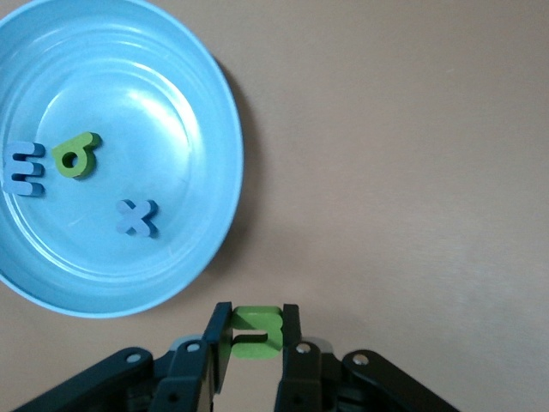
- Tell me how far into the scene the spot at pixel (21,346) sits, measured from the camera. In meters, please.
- About 0.248 m.
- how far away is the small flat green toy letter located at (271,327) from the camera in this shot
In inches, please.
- About 6.0 in.
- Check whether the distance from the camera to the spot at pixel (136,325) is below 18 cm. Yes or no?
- No.
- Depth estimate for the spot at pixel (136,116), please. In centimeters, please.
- About 22.0 cm.
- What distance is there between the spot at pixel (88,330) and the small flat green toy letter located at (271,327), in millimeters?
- About 165 mm.
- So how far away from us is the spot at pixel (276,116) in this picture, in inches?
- About 8.5 in.
